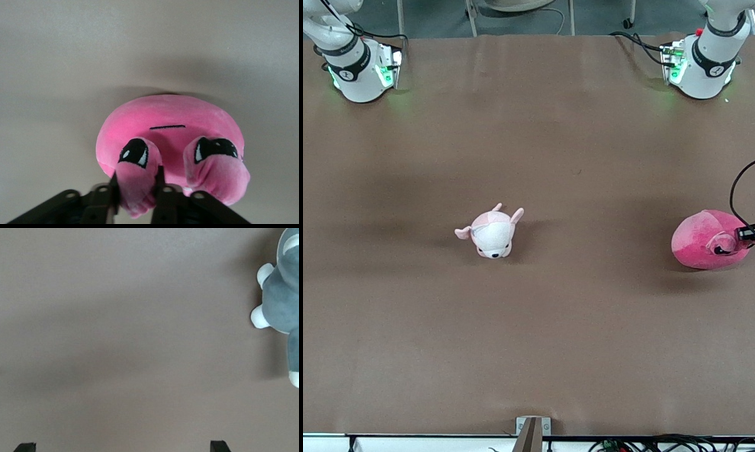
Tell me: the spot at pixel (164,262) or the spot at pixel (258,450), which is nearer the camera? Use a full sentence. Between the spot at pixel (164,262) and the spot at pixel (258,450), the lens is nearest to the spot at pixel (164,262).
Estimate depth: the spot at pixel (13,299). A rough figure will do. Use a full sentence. From the lens, the spot at pixel (13,299) is about 51 centimeters away.
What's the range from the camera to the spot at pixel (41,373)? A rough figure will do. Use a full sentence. From the lens, the spot at pixel (41,373) is about 55 centimeters away.
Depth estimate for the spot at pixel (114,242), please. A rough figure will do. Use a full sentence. The distance from the camera to the spot at pixel (114,242) is 49 centimeters.
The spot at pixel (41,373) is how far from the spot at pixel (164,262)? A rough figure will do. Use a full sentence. Measured point to point, the spot at pixel (164,262) and the spot at pixel (41,373) are 30 centimeters apart.
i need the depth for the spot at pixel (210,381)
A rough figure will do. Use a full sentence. The spot at pixel (210,381) appears at a camera distance of 56 centimeters.
